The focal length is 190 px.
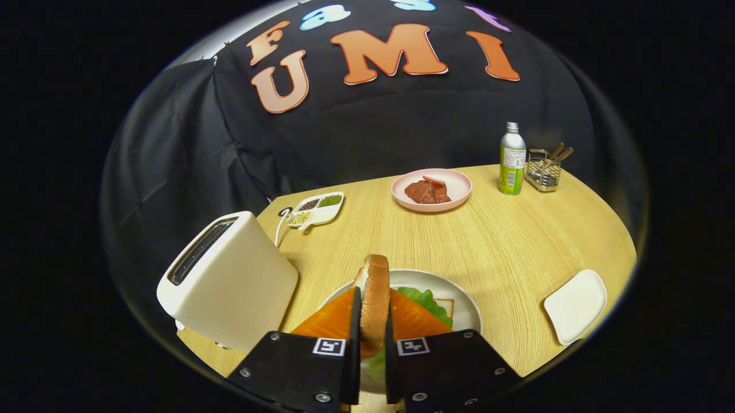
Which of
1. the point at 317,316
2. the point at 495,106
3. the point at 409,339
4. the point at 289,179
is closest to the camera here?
the point at 409,339

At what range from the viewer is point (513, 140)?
1.002 ft

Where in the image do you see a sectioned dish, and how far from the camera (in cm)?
[318, 210], 50.6 cm

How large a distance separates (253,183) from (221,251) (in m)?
0.884

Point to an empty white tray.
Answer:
(576, 306)

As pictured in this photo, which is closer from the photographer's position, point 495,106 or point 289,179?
point 495,106

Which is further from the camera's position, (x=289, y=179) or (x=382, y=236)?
(x=289, y=179)

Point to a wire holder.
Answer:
[544,167]

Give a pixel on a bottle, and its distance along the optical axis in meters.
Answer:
(512,160), 0.331 meters

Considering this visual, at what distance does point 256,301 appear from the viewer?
0.613ft

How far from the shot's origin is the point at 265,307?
0.198 meters

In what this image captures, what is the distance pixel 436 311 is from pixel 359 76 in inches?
30.70

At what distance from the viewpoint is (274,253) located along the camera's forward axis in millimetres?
247

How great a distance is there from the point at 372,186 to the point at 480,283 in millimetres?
478

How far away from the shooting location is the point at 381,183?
0.623 meters

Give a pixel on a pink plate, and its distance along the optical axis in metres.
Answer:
(458, 186), 0.475 metres

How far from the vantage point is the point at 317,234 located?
17.01 inches

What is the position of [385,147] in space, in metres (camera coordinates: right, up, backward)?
(0.046, 0.300, -0.697)

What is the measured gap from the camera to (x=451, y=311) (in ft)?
0.593

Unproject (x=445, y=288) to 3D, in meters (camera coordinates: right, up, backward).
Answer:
(0.095, -0.112, -0.218)

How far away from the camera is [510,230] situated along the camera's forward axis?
0.297 m

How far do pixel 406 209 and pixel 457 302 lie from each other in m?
0.294

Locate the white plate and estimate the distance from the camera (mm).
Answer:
(460, 299), 197 mm
